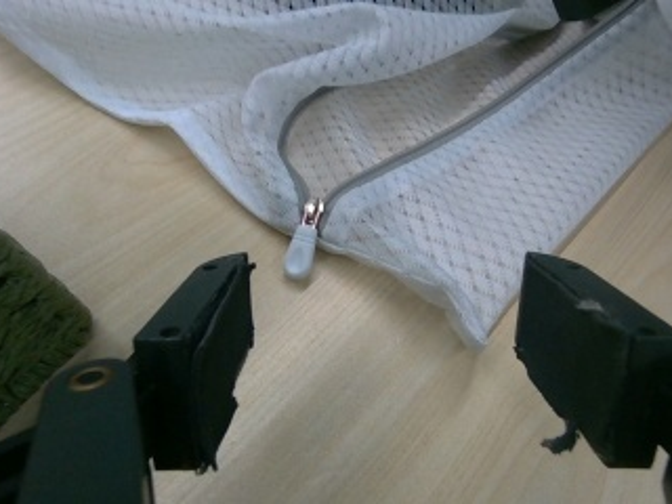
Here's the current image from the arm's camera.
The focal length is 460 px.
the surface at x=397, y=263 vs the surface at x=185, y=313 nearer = surface at x=185, y=313
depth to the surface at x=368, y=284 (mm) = 167
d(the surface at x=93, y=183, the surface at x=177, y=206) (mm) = 36
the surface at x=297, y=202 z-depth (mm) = 175
